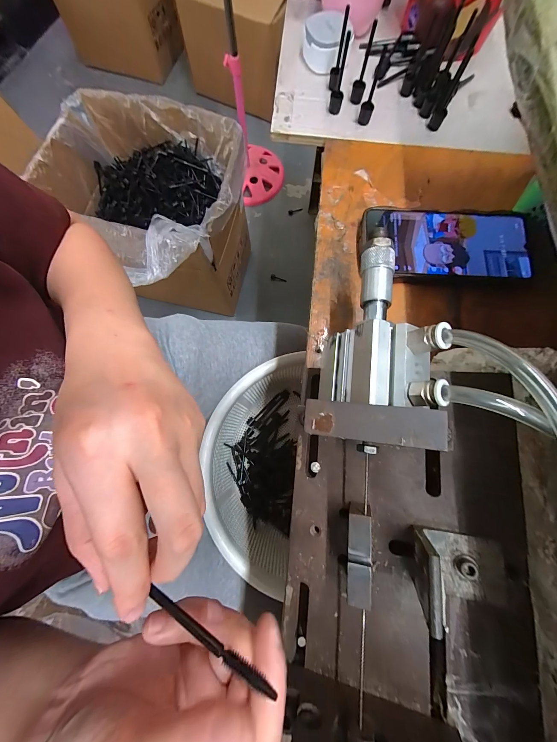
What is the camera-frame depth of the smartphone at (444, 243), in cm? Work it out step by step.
Opposite edges: (357, 242), (528, 250)
Actual size across the view: about 17.2 cm
Size in the image = sqrt((528 - 357)^2 + (250 - 242)^2) = 171 px
Focal length: about 260 px
Distance = focal length * actual size / size in the image = 260 * 17.2 / 171 = 26.2 cm
